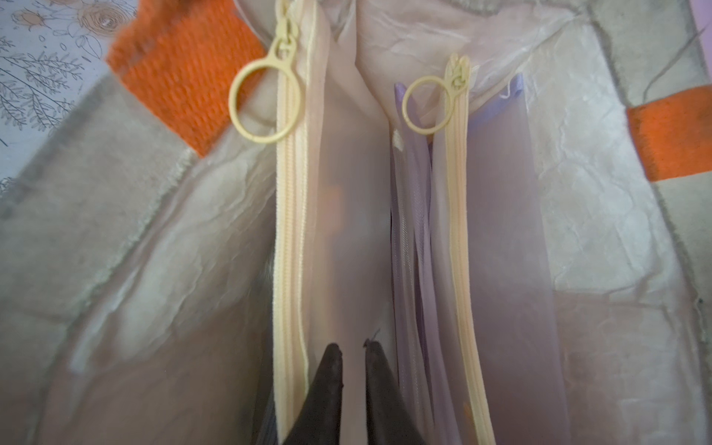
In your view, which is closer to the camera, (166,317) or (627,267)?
(166,317)

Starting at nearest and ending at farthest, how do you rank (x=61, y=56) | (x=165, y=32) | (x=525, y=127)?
(x=165, y=32), (x=525, y=127), (x=61, y=56)

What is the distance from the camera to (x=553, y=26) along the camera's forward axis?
13.3 cm

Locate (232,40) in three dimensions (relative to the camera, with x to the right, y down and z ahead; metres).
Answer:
(-0.035, -0.049, 0.074)

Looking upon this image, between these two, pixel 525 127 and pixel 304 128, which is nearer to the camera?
pixel 304 128

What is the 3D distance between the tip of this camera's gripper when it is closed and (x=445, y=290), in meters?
0.056

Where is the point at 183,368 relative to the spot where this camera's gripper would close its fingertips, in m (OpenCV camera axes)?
(-0.076, 0.012, 0.016)

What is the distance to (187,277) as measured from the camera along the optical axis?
0.315 ft

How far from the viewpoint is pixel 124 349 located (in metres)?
0.087

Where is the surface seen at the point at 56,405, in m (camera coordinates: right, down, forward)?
(-0.087, 0.051, 0.074)

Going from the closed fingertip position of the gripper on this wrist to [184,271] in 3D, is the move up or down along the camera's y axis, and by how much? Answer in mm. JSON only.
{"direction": "up", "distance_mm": 32}

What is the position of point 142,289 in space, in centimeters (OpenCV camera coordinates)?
(-7.2, 2.3, 8.6)

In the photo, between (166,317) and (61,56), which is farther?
(61,56)

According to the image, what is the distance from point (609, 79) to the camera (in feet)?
0.427

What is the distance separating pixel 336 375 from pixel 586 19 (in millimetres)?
195

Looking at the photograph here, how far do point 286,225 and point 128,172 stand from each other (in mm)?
47

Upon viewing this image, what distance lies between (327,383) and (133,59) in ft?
0.314

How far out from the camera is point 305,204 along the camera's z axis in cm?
8.2

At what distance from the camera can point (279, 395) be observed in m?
0.071

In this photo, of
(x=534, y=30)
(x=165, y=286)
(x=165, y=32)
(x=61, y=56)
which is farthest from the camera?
(x=61, y=56)

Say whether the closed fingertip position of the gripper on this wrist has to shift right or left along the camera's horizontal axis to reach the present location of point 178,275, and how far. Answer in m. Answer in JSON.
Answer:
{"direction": "left", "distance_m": 0.066}

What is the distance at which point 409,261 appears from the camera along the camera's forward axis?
152mm

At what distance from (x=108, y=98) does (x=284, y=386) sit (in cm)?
8.7

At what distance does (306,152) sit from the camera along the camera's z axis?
0.083m

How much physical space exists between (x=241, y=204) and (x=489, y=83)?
0.164 metres

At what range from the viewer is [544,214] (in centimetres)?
17.2

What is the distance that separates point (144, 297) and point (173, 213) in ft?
0.101
